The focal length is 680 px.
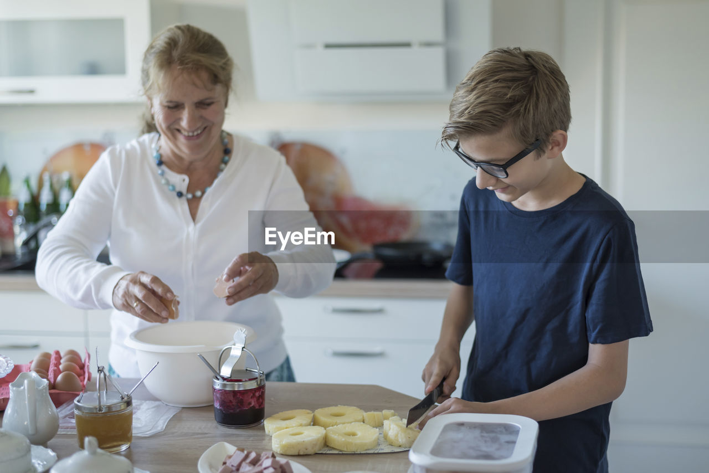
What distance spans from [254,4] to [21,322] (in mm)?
1523

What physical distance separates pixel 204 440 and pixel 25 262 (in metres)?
2.02

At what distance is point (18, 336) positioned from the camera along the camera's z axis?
8.52 feet

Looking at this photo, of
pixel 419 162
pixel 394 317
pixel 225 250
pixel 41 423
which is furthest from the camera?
pixel 419 162

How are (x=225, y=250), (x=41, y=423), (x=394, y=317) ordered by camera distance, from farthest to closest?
(x=394, y=317), (x=225, y=250), (x=41, y=423)

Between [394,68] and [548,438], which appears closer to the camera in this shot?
[548,438]

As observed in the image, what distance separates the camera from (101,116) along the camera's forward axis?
307 centimetres

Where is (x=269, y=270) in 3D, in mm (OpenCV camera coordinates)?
(-184, 74, 1468)

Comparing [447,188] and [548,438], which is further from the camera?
[447,188]

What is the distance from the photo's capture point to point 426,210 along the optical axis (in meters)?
2.99

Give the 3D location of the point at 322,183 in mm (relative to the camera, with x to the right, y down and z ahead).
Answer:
(-145, -236, 3018)

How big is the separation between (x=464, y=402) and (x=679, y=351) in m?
1.85

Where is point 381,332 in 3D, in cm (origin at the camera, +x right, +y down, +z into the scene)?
(10, 36, 252)

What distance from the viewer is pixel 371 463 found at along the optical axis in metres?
1.04

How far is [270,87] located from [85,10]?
782 millimetres

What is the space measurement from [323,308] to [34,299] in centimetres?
111

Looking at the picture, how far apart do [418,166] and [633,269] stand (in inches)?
73.4

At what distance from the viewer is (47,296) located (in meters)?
2.59

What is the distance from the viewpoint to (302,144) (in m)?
2.99

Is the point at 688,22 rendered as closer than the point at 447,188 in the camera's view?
Yes

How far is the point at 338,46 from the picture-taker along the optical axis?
8.76ft

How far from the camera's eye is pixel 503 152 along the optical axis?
3.75 ft

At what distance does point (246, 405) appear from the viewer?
116 centimetres
